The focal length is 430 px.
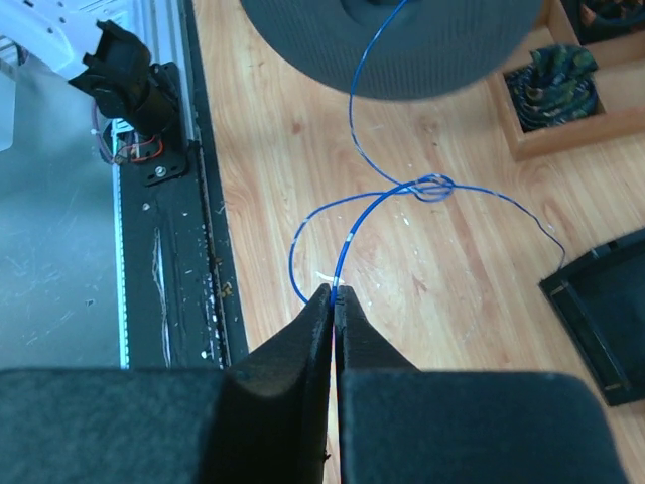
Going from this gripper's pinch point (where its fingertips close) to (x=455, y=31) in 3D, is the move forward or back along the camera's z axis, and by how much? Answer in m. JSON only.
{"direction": "forward", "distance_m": 0.133}

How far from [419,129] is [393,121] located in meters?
0.035

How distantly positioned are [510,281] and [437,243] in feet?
0.278

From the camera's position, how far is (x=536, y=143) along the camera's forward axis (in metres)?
0.434

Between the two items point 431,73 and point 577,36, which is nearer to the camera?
point 431,73

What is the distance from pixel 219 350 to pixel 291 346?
17.30 inches

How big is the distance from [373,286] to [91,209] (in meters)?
0.420

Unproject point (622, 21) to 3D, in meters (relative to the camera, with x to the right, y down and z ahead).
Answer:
(0.301, -0.221, 0.408)

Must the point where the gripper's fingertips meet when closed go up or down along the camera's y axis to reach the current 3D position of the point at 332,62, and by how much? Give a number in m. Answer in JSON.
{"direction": "up", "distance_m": 0.156}

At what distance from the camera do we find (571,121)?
1.362ft

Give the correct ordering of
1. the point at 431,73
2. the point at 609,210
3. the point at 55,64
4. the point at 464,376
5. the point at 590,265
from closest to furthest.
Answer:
the point at 464,376
the point at 431,73
the point at 590,265
the point at 609,210
the point at 55,64

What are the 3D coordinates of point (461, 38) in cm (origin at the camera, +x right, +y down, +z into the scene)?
(9.4, -13.8, 28.6)

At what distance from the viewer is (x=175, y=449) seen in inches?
1.22

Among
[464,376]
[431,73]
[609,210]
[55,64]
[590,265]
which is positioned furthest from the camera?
[55,64]

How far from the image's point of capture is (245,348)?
1.634 ft

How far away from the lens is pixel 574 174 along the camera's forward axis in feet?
1.453

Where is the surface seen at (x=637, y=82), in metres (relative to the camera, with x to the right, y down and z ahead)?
(0.349, -0.177, 0.450)

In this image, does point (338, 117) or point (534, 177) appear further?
point (338, 117)

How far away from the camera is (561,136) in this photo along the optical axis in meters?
0.425

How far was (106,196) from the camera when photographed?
0.629 m

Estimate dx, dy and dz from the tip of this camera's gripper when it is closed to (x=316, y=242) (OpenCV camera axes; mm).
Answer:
(-11, -18, 362)

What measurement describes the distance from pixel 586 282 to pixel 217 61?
1.884 feet

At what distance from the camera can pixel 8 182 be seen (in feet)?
2.293

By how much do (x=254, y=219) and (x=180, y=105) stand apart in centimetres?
23.1

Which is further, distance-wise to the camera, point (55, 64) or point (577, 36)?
point (55, 64)

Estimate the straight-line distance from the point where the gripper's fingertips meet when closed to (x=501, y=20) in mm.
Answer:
226

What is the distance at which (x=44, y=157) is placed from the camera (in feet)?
2.273
